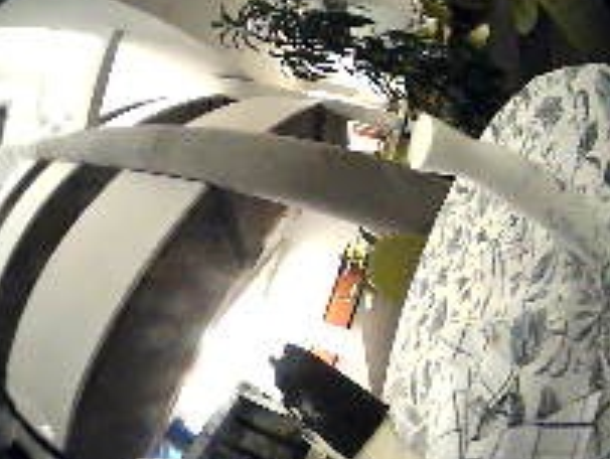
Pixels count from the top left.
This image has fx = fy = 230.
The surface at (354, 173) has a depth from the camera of 67.7in.
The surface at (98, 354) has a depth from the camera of 44.5in.
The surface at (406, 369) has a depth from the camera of 22.1in.
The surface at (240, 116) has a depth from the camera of 121.1in.
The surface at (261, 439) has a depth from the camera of 105.3in.
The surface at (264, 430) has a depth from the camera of 110.2in.
